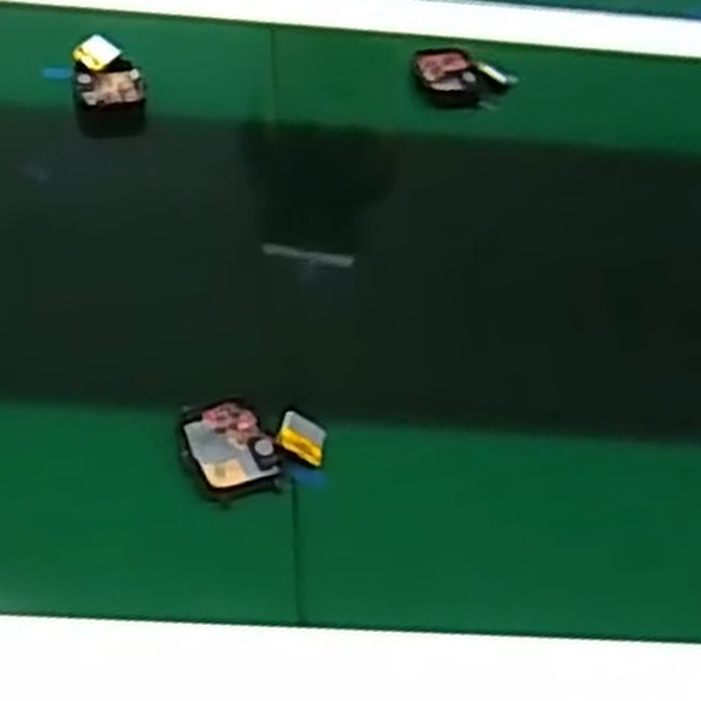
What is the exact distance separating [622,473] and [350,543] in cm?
12.4

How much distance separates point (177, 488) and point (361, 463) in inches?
3.16

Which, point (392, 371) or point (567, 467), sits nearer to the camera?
point (567, 467)

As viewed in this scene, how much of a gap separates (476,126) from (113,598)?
0.372 meters

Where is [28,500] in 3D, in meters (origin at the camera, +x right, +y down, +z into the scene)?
(-0.124, 0.057, 0.432)

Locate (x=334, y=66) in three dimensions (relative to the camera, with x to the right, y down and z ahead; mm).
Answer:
(-9, -169, 657)

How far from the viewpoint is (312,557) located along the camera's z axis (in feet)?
1.463

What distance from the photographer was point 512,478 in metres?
0.491

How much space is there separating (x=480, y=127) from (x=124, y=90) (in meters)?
0.211

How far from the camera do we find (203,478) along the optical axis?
451mm

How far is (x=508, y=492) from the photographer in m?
0.487

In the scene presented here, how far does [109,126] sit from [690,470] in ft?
1.133

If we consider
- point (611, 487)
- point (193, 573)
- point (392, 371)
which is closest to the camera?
point (193, 573)

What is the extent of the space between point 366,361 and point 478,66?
0.544m

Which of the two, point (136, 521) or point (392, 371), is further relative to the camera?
point (392, 371)

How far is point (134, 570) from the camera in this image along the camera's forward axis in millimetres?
422

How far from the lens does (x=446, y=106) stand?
2.178 ft

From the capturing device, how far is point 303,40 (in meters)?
0.671

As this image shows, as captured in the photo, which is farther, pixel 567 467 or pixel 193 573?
pixel 567 467

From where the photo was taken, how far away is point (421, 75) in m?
0.654

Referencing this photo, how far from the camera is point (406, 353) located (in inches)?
45.90

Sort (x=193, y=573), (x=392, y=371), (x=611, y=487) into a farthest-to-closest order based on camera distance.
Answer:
1. (x=392, y=371)
2. (x=611, y=487)
3. (x=193, y=573)

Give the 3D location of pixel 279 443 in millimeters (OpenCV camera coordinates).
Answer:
(-29, 38, 465)
